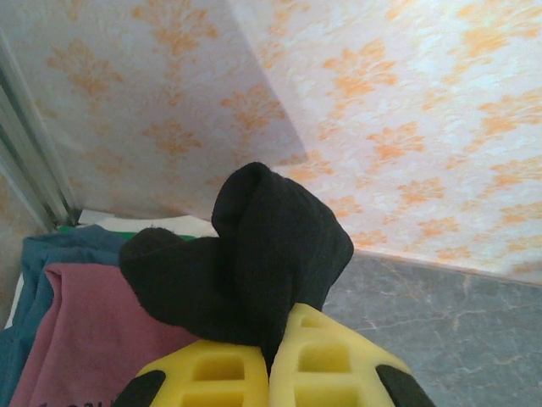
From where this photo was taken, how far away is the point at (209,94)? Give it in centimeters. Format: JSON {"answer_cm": 28.8}
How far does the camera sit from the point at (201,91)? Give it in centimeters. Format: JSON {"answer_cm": 28.5}
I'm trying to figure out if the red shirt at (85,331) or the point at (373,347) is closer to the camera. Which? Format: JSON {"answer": "point at (373,347)"}
